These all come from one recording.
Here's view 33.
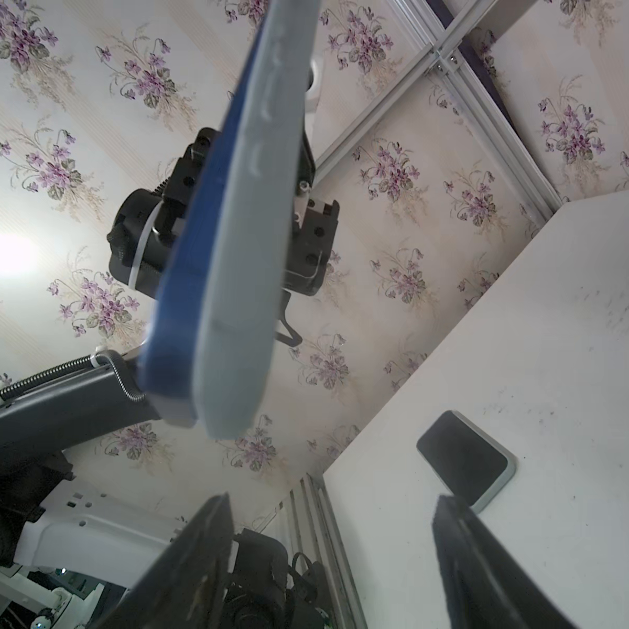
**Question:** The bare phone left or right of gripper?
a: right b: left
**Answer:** a

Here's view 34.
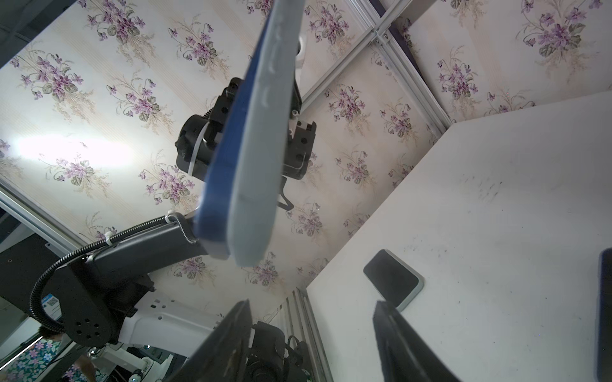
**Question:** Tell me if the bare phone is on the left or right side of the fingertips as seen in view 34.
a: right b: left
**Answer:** a

